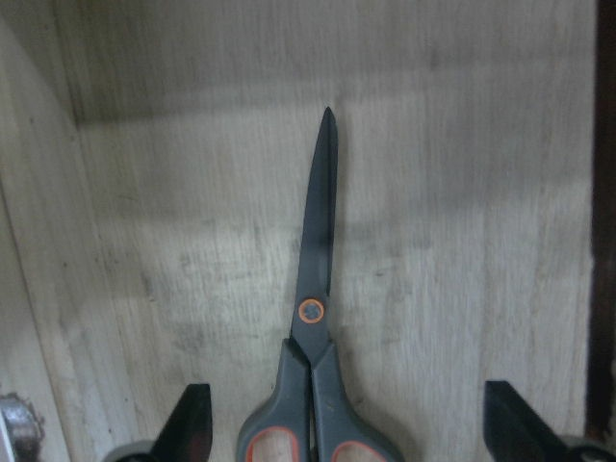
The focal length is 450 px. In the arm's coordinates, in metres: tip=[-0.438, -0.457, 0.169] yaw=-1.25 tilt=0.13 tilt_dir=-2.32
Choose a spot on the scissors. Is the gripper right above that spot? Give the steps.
Scissors: pixel (309, 382)
Going straight down, the gripper lands at: (335, 352)
Error right in the image ≈ -0.010 m
Error up in the image ≈ -0.016 m
Image right, in the arm's axes = (cos(yaw), sin(yaw)) = (cos(-1.25), sin(-1.25)) = (0.315, -0.949)
Image up, in the arm's axes = (-sin(yaw), cos(yaw)) = (0.949, 0.315)
Move = error right * image right + error up * image up = -0.010 * (0.315, -0.949) + (-0.016) * (0.949, 0.315) = (-0.018, 0.004) m
Goal = tip + move = (-0.438, -0.457) + (-0.018, 0.004) = (-0.456, -0.453) m
Distance to move = sqrt((-0.018)^2 + 0.004^2) = 0.018 m
Lined up (within 0.02 m)? 0.018 < 0.02, so yes
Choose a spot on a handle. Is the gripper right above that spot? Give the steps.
Handle: pixel (285, 413)
Going straight down, the gripper lands at: (335, 352)
Error right in the image ≈ -0.022 m
Error up in the image ≈ -0.028 m
Image right, in the arm's axes = (cos(yaw), sin(yaw)) = (cos(-1.25), sin(-1.25)) = (0.315, -0.949)
Image up, in the arm's axes = (-sin(yaw), cos(yaw)) = (0.949, 0.315)
Move = error right * image right + error up * image up = -0.022 * (0.315, -0.949) + (-0.028) * (0.949, 0.315) = (-0.034, 0.012) m
Goal = tip + move = (-0.438, -0.457) + (-0.034, 0.012) = (-0.472, -0.445) m
Distance to move = sqrt((-0.034)^2 + 0.012^2) = 0.036 m
Lined up (within 0.02 m)? 0.036 >= 0.02, so no
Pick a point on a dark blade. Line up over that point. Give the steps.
Dark blade: pixel (318, 238)
Going straight down, the gripper lands at: (335, 352)
Error right in the image ≈ -0.007 m
Error up in the image ≈ 0.050 m
Image right, in the arm's axes = (cos(yaw), sin(yaw)) = (cos(-1.25), sin(-1.25)) = (0.315, -0.949)
Image up, in the arm's axes = (-sin(yaw), cos(yaw)) = (0.949, 0.315)
Move = error right * image right + error up * image up = -0.007 * (0.315, -0.949) + 0.050 * (0.949, 0.315) = (0.045, 0.022) m
Goal = tip + move = (-0.438, -0.457) + (0.045, 0.022) = (-0.393, -0.435) m
Distance to move = sqrt(0.045^2 + 0.022^2) = 0.050 m
Lined up already (within 0.02 m)? 0.050 >= 0.02, so no
